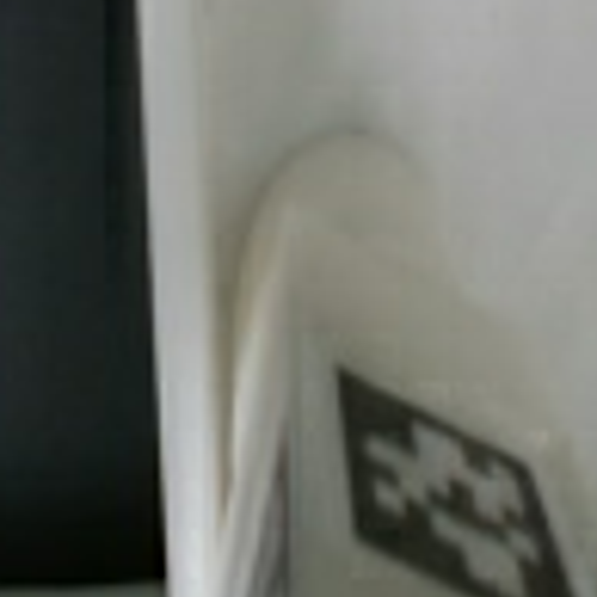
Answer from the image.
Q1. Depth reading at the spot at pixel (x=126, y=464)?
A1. 15.1 centimeters.

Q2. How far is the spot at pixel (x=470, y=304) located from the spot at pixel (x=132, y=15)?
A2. 5.5 centimeters.

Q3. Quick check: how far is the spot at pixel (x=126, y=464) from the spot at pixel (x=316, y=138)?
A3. 4.2 centimeters.

